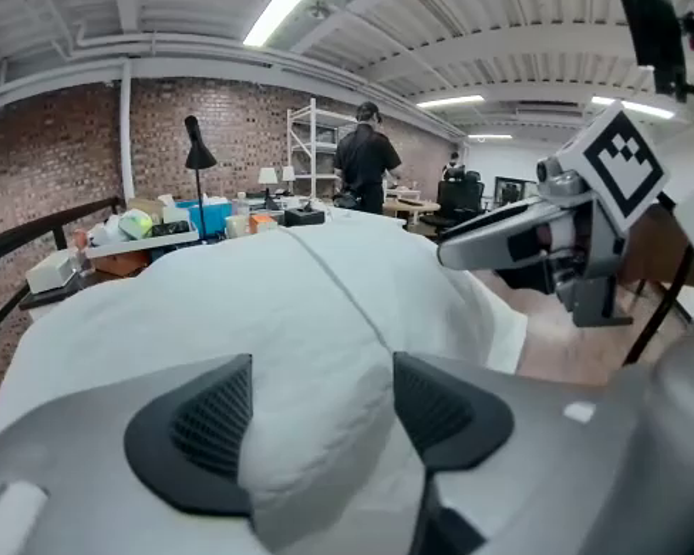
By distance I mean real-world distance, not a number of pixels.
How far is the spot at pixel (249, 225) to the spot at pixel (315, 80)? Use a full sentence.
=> Taking depth into account, the spot at pixel (249, 225) and the spot at pixel (315, 80) are 320 cm apart.
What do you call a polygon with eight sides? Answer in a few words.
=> An octagon
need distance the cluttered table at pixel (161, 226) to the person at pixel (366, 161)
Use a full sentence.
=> A string stretched from the cluttered table at pixel (161, 226) to the person at pixel (366, 161) would measure 138 cm.
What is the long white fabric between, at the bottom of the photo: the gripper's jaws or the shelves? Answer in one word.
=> Jaws
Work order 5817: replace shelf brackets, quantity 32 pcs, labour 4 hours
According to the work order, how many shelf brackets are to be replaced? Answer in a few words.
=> 32 pcs
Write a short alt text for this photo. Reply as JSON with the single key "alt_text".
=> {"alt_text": "Wrist-camera view of a robot gripper over white fabric in a brick-walled workshop, with a second robot arm on the right and people in the background"}
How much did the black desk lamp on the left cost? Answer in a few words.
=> Can't tell from the photo
